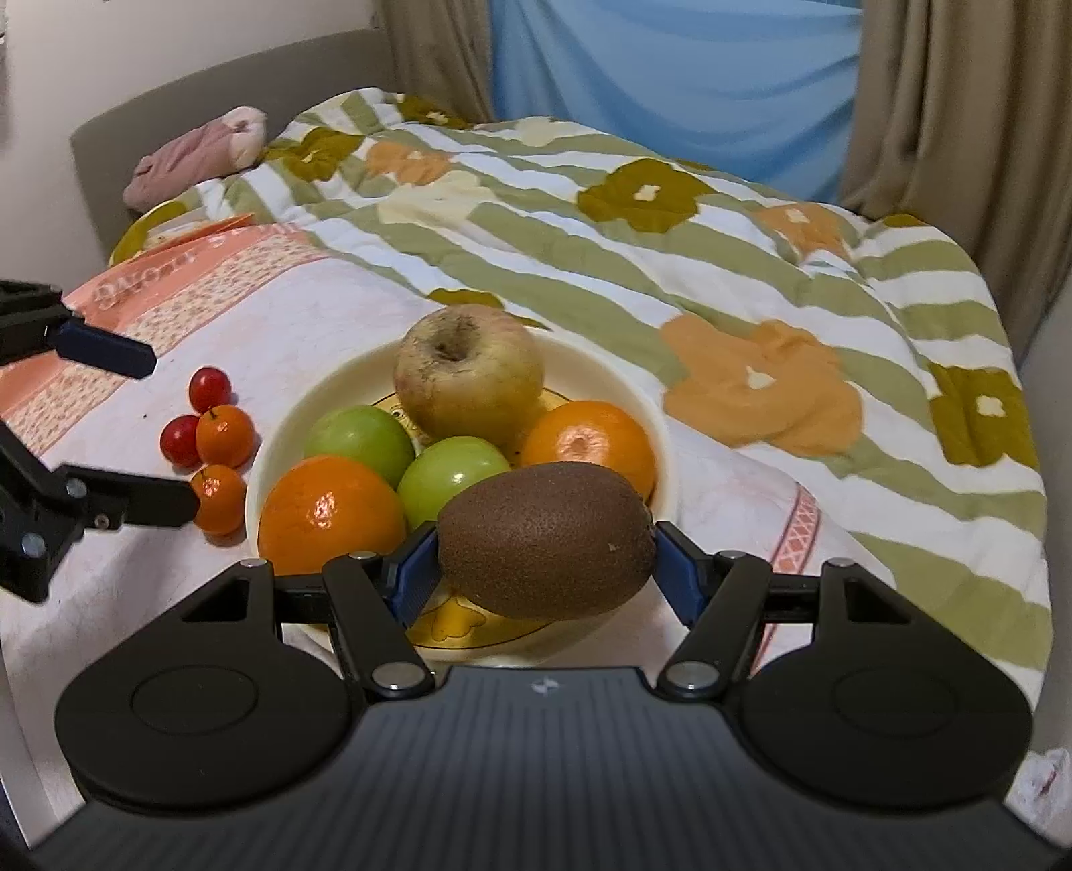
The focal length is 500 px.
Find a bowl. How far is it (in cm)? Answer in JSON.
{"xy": [455, 630], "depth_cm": 18.8}
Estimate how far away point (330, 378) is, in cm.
26.0
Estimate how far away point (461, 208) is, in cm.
86.6
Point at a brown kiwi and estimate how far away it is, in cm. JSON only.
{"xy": [553, 539], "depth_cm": 11.7}
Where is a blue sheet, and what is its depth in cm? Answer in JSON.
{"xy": [746, 89], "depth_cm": 105.8}
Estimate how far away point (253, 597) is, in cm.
7.1
